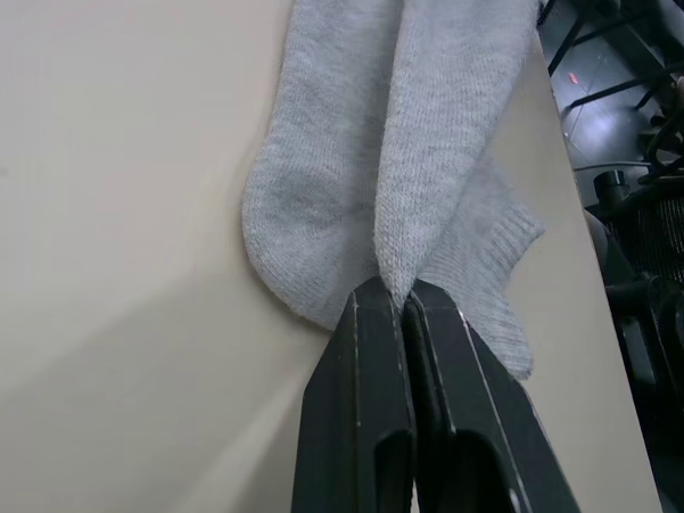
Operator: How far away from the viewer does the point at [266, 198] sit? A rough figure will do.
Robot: Approx. 10 cm
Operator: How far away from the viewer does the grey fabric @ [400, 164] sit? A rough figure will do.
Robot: Approx. 10 cm
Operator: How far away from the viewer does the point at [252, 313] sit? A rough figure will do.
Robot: Approx. 10 cm
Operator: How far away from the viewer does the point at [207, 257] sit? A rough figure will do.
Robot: Approx. 10 cm
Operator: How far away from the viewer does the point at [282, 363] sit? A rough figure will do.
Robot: Approx. 10 cm
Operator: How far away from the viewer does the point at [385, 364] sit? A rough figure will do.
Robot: Approx. 6 cm
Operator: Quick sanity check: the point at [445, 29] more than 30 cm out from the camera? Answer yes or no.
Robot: No
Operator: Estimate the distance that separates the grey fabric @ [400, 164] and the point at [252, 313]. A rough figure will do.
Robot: Approx. 5 cm
